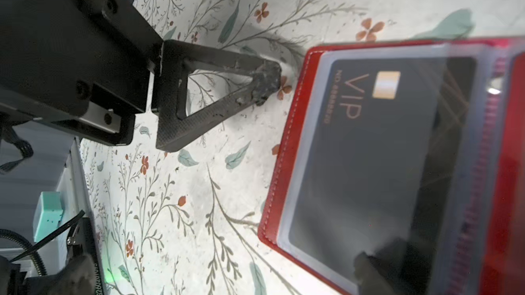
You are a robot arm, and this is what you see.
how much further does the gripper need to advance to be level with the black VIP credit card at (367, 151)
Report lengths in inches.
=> Estimated 1.1 in.
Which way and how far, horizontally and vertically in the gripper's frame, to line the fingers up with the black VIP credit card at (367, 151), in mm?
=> Move 54 mm right and 30 mm up.
